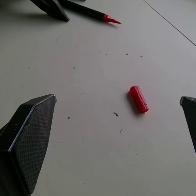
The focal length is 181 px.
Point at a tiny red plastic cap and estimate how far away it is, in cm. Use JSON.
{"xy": [138, 99], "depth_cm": 21.6}
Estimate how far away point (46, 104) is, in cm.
8.7
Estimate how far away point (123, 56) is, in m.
0.267
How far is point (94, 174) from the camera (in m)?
0.170
